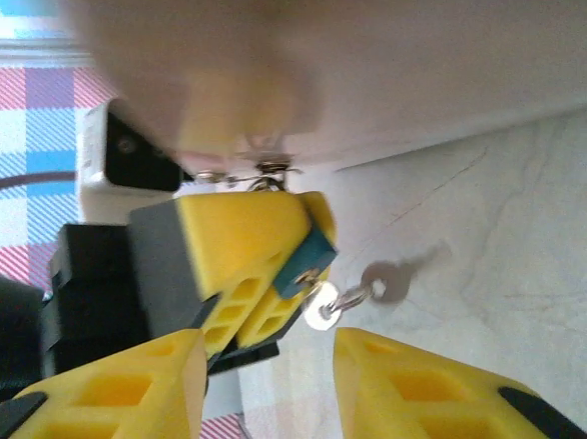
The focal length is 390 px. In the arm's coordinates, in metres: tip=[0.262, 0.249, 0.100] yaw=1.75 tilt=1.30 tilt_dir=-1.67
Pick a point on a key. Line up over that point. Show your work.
Key: pixel (387, 281)
Spot straight below the gripper: (562, 298)
Gap right in the picture ≈ -0.090 m
Gap up in the picture ≈ -0.030 m, after correcting for the viewing angle (in raw pixels, the point is above the landing spot)
Picture right, in the arm's axes = (cos(yaw), sin(yaw)) = (cos(1.75), sin(1.75)) = (-0.178, 0.984)
Picture up, in the arm's axes = (-sin(yaw), cos(yaw)) = (-0.984, -0.178)
Move = gap right · picture right + gap up · picture up = -0.090 · (-0.178, 0.984) + (-0.030) · (-0.984, -0.178) = (0.046, -0.083) m
New position = tip + move = (0.262, 0.249) + (0.046, -0.083) = (0.308, 0.166) m
Length of the move = √(0.046² + (-0.083)²) = 0.095 m
Lined up already (within 0.02 m)? 0.095 ≥ 0.02, so no
